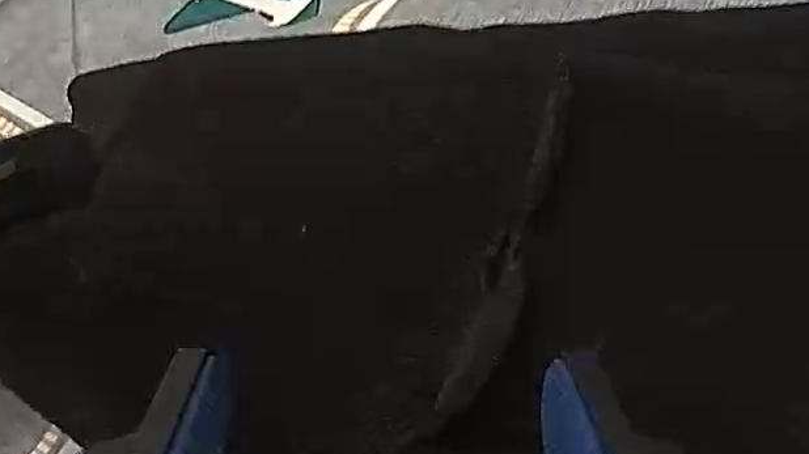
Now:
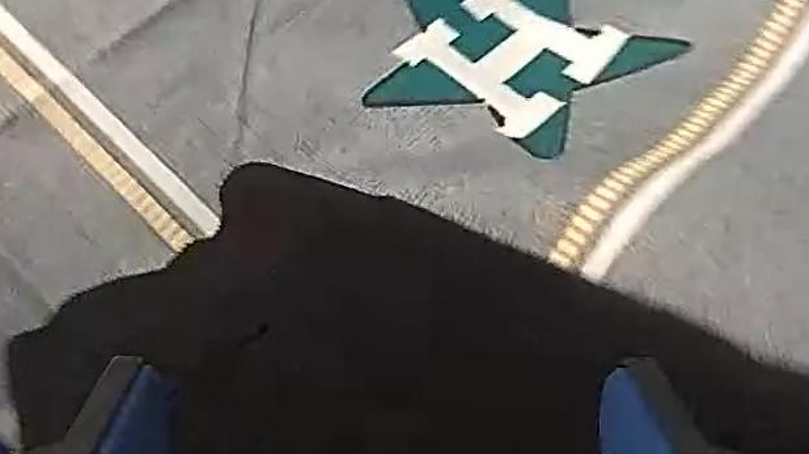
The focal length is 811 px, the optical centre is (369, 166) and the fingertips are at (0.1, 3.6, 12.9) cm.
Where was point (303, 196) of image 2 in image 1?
[128, 79]
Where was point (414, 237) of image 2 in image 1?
[212, 66]
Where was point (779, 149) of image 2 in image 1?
out of view
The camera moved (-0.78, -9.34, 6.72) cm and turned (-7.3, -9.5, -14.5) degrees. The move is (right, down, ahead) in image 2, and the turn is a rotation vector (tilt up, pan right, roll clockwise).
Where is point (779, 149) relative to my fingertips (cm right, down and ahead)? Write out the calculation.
Same point in image 1: out of view, so can't triangulate
Depth ≈ 22.2 cm
Right of the camera ≈ 12.4 cm
Down from the camera ≈ -0.5 cm
Offset = (right, down, depth) − fingertips = (12.4, -0.5, 22.2) − (0.1, 3.6, 12.9) = (12.3, -4.1, 9.3) cm
Between the fingers? no
